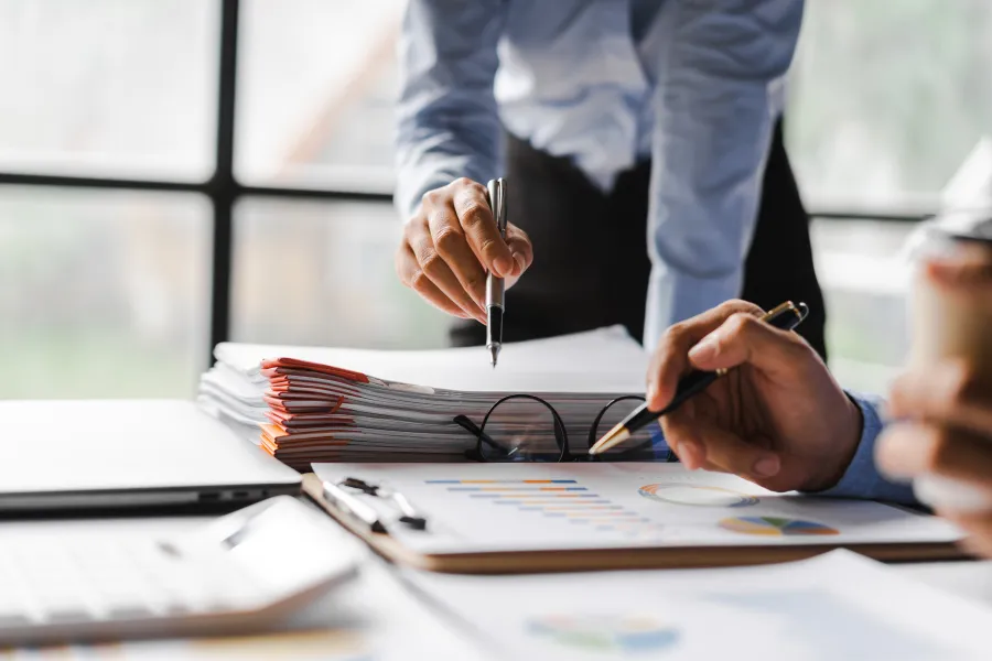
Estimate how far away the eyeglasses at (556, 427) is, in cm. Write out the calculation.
Opposite edges: (454, 423), (643, 399)
Physical size ≈ 17.5 cm
Size in the image = √((643 - 454)² + (423 - 399)²) = 191 px
Focal length ≈ 1050 px
Depth = focal length × physical size / size in the image = 1050 × 17.5 / 191 = 96.2 cm
